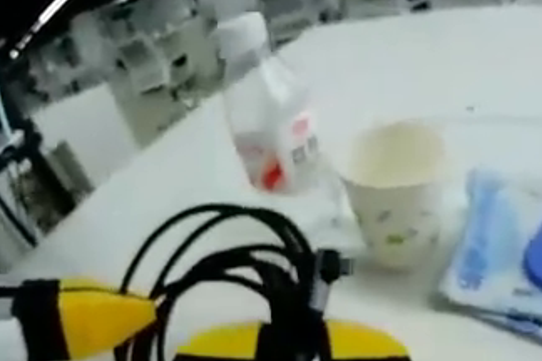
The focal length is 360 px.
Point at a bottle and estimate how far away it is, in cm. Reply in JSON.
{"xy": [265, 96], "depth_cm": 20.8}
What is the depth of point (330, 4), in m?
3.190
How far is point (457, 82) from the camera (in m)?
0.439
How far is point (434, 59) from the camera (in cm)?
53.3
